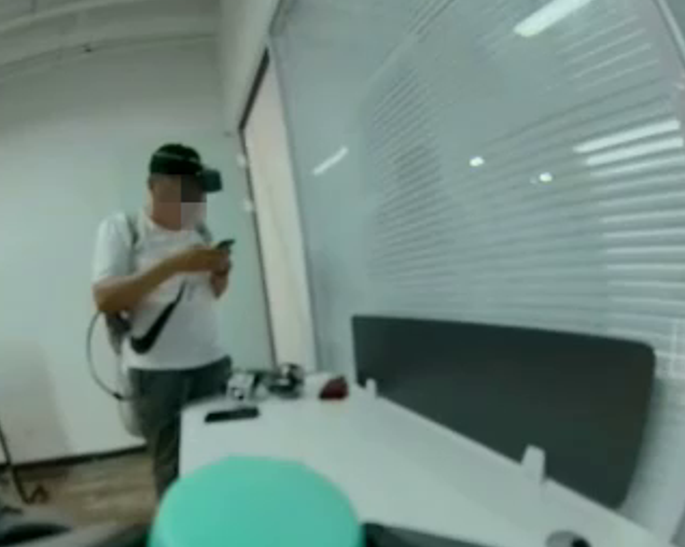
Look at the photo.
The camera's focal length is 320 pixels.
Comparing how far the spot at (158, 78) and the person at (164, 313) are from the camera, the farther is the spot at (158, 78).
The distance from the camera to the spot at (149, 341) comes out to 93.4cm.
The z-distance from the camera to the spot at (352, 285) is 115.1cm.
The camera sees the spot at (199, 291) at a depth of 108.6cm.
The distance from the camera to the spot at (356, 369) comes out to 106.4cm.
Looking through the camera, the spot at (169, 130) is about 240.9cm away.
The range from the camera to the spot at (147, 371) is 93.0cm.
